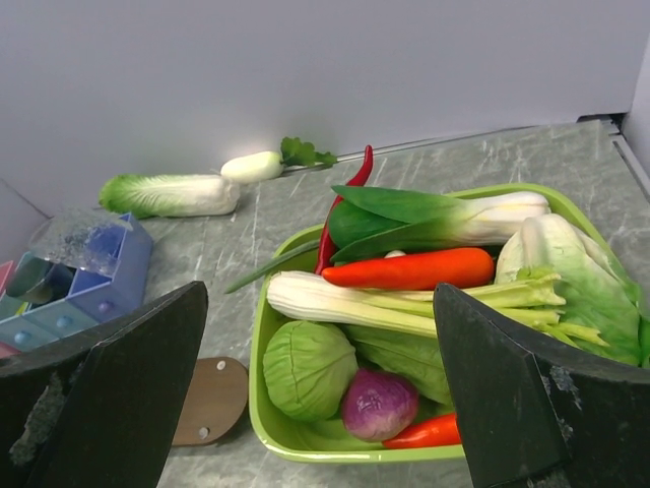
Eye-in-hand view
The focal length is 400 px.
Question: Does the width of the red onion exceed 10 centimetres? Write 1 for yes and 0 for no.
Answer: 0

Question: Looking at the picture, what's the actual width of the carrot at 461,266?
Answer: around 3.4 centimetres

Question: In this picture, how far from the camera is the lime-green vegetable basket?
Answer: around 40.7 centimetres

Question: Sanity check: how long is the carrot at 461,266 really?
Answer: around 17.0 centimetres

